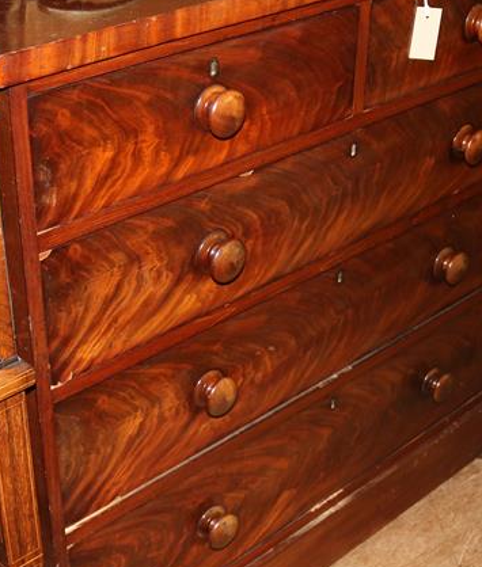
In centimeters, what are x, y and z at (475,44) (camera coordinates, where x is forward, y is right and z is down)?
(165, 36, -37)

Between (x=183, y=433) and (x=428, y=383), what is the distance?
2.01ft

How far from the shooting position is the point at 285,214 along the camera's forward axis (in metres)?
1.47

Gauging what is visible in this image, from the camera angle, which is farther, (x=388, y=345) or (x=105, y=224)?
(x=388, y=345)

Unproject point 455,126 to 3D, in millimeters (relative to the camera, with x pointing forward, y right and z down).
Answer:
(1710, 341, -249)

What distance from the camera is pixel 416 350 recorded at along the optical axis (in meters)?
1.88

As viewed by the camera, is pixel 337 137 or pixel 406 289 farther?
pixel 406 289

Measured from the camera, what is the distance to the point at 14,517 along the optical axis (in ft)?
4.26

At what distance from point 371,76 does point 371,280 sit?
34cm

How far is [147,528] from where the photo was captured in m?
1.49

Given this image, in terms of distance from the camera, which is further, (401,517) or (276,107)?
(401,517)

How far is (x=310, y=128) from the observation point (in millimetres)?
1445

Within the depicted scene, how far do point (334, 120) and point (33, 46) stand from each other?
529 millimetres

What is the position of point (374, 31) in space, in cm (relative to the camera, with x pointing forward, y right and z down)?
(147, 18, -34)

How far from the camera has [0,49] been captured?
106 cm

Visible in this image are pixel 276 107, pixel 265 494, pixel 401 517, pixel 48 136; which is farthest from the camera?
pixel 401 517

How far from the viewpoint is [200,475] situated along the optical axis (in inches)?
60.4

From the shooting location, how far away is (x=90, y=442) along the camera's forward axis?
1.35 meters

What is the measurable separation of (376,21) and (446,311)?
0.62 metres

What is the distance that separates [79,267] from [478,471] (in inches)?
48.5

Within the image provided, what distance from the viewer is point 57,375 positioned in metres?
1.27

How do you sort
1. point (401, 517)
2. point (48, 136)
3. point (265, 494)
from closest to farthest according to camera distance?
point (48, 136) < point (265, 494) < point (401, 517)

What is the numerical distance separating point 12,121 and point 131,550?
66cm
